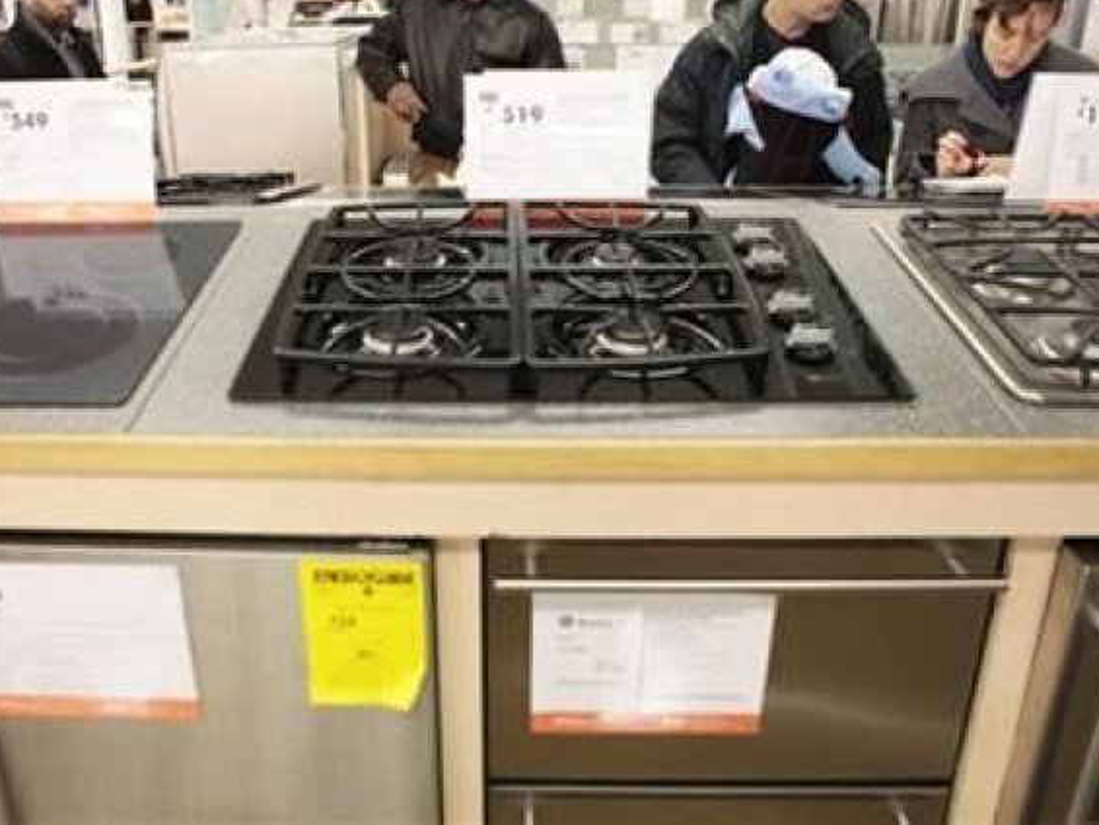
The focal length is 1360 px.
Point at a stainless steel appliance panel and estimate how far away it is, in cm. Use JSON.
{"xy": [819, 674], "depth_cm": 153.5}
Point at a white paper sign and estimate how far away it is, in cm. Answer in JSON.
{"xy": [74, 641], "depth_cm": 153.0}
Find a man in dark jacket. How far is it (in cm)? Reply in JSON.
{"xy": [759, 39], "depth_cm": 306.4}
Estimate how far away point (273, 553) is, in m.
1.456
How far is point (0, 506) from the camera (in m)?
1.442
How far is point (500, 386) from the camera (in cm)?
148.5
